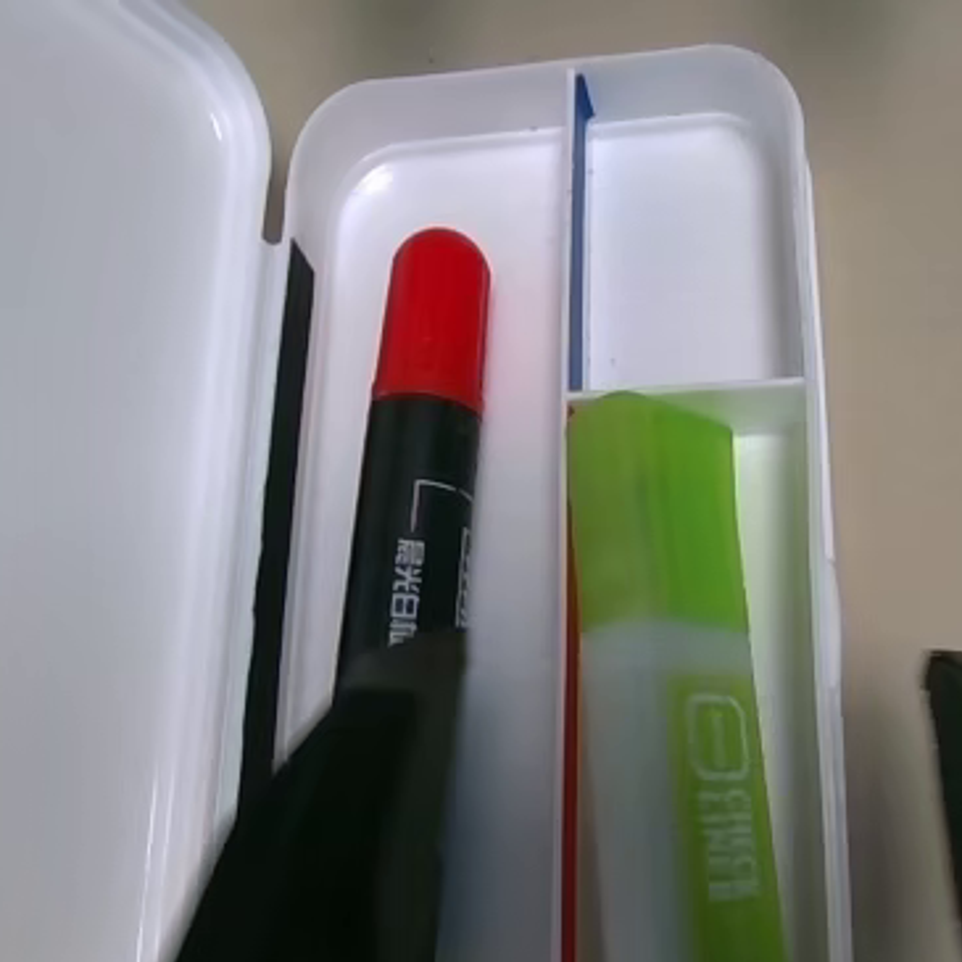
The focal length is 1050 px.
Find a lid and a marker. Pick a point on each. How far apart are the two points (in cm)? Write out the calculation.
Lid: pixel (652, 473), depth ≈ 15.4 cm
Marker: pixel (409, 552), depth ≈ 15.4 cm
Offset across the image ≈ 3.8 cm
Depth offset = 15.4 - 15.4 = 0.0 cm
Total distance = √(offset across the image² + depth offset²) = √(3.8² + 0.0²) = 3.8 cm
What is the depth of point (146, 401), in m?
0.16
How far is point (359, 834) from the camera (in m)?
0.09
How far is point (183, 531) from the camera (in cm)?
15.7
